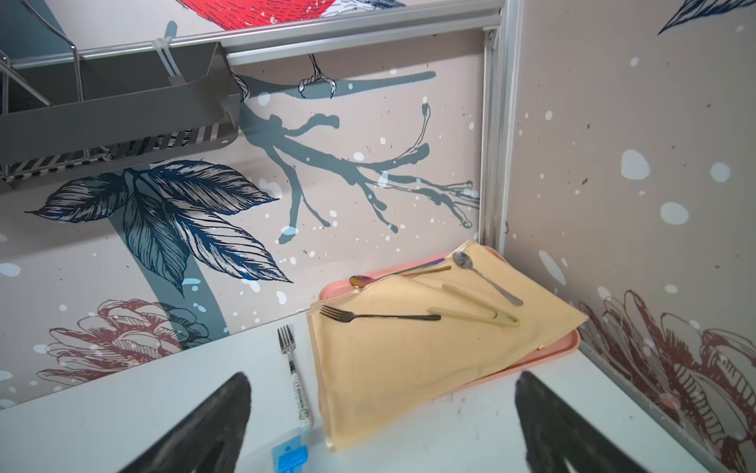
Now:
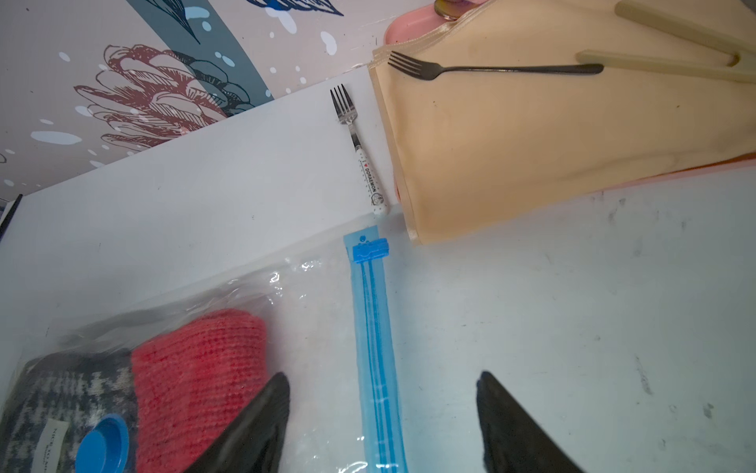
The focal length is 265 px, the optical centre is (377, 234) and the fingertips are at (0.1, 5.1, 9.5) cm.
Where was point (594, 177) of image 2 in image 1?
[440, 385]
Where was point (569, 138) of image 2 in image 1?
[428, 359]
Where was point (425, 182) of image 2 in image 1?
[340, 396]
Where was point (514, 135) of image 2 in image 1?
[397, 358]
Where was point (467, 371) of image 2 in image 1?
out of view
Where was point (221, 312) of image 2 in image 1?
out of view
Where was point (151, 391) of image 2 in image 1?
out of view
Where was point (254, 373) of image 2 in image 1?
out of view
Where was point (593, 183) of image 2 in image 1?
[440, 389]
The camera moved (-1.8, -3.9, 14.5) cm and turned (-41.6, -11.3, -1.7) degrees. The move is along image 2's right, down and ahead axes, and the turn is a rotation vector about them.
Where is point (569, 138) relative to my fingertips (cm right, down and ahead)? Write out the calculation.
Same point in image 1: (428, 359)
Lens distortion: small
With the camera's turn undone = (428, 359) rotated by (41.6, 11.3, 1.7) degrees = (481, 159)
Disparity in x = 481 − 569 = -88 px
Pixels from centre = 481 − 377 = 104 px
Depth = (focal length × move right − pixels from centre × move ahead) ÷ disparity = (265 × (-1.8) − 104 × 14.5) ÷ (-88) = (-477 − 1508) ÷ (-88) = -1985 ÷ (-88) = 22.6 cm
Right of the camera ≈ 16.5 cm
Down from the camera ≈ -7.6 cm
Offset = (right, down, depth) − fingertips = (16.5, -7.6, 22.6) − (0.1, 5.1, 9.5) = (16.4, -12.7, 13.1) cm
Between the fingers? no
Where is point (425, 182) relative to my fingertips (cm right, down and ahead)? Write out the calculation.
Same point in image 1: (340, 396)
Lens distortion: small
With the camera's turn undone = (340, 396) rotated by (41.6, 11.3, 1.7) degrees = (395, 185)
Disparity in x = 395 − 425 = -30 px
Pixels from centre = 395 − 377 = 18 px
Depth = (focal length × move right − pixels from centre × move ahead) ÷ disparity = (265 × (-1.8) − 18 × 14.5) ÷ (-30) = (-477 − 261) ÷ (-30) = -738 ÷ (-30) = 24.6 cm
Right of the camera ≈ 4.5 cm
Down from the camera ≈ -4.5 cm
Offset = (right, down, depth) − fingertips = (4.5, -4.5, 24.6) − (0.1, 5.1, 9.5) = (4.4, -9.6, 15.1) cm
Between the fingers? no
